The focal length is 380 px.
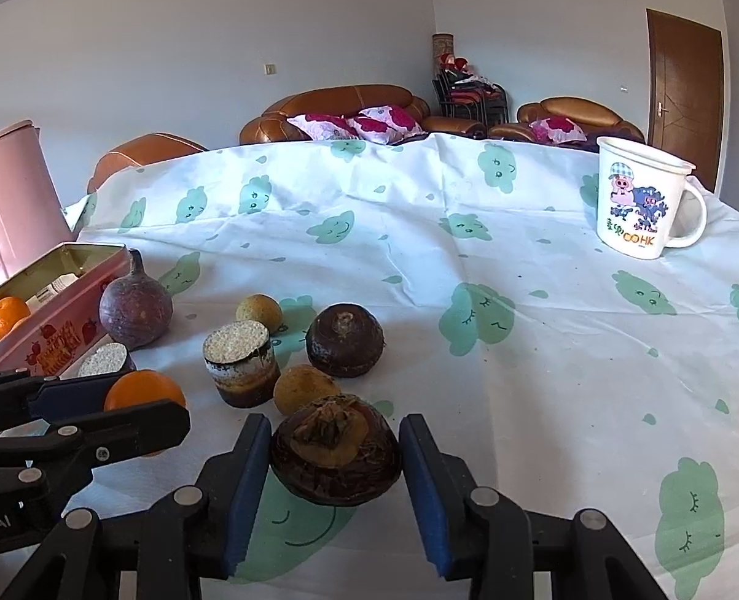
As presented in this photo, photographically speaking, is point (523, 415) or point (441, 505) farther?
point (523, 415)

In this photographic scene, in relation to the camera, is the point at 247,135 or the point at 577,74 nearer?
the point at 247,135

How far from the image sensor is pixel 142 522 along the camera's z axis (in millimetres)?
58

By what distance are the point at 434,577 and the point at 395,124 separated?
10.359 ft

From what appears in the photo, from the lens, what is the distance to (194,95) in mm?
2180

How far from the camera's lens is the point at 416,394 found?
17.3cm

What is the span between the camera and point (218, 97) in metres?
2.33

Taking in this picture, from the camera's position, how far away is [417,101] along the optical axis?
3.51 meters

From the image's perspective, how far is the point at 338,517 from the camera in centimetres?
12.2

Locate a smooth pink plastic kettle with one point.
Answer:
(3, 199)

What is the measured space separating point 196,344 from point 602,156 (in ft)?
1.22

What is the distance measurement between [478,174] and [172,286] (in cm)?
32.7

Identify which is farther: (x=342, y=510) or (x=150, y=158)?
(x=150, y=158)

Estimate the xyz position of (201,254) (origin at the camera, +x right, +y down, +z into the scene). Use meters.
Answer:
(-0.149, -0.043, 0.312)

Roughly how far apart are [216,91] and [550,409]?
2.91m

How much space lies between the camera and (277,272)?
280 millimetres

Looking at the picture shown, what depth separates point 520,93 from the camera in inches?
141.09

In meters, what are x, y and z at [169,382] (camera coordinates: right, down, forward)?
(-0.081, 0.033, 0.135)
